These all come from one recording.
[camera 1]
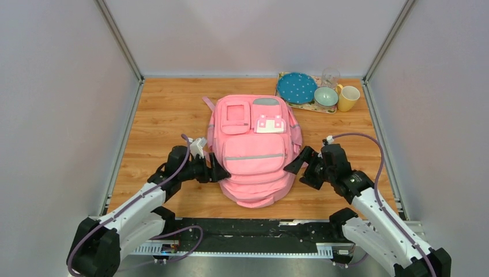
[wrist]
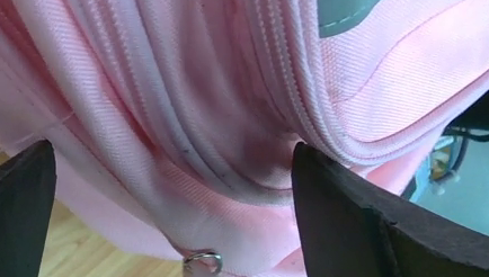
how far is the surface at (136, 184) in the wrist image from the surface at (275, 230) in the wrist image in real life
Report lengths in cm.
approximately 5.7 cm
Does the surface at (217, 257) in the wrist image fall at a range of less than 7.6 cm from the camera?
no
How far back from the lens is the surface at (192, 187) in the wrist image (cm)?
approximately 13.2 cm
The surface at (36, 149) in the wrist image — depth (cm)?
approximately 12.6 cm
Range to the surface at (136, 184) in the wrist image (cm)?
approximately 11.9 cm
